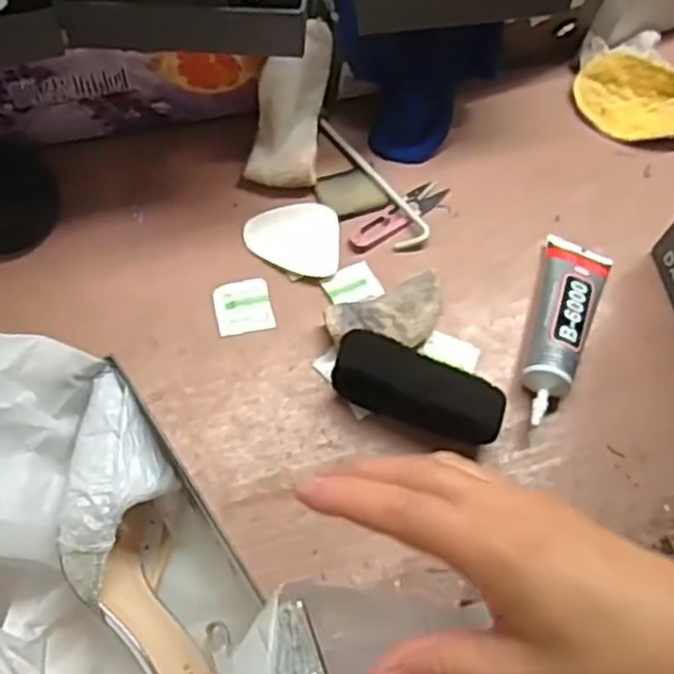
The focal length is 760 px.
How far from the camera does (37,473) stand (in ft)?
1.53

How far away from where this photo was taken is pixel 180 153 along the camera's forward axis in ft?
2.22

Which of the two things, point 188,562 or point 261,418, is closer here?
point 188,562

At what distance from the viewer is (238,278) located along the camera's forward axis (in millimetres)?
627

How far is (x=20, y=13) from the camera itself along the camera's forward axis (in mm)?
505

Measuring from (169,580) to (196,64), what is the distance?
1.334 feet

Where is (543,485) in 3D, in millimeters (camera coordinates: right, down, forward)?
(154, 113, 568)

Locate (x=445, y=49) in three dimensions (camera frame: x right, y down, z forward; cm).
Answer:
(8.6, -22.8, 62.9)

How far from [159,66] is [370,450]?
347mm

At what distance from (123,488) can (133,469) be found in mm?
13

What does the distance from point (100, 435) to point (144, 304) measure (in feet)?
0.55

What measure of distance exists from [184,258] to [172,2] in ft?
0.65

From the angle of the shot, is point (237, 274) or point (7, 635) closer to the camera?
point (7, 635)

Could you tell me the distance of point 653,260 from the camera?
2.174ft

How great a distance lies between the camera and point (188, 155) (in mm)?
675

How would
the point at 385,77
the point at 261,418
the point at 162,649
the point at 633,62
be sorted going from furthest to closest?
the point at 633,62 > the point at 385,77 > the point at 261,418 > the point at 162,649

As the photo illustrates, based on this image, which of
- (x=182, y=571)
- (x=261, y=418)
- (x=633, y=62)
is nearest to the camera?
(x=182, y=571)

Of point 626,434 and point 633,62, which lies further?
point 633,62

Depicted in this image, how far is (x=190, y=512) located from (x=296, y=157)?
1.043 feet

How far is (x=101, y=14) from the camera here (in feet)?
1.70

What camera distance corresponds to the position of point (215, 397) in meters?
0.58

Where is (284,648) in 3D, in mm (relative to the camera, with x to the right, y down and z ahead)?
(-20, 121, 283)

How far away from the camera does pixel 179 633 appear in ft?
1.52
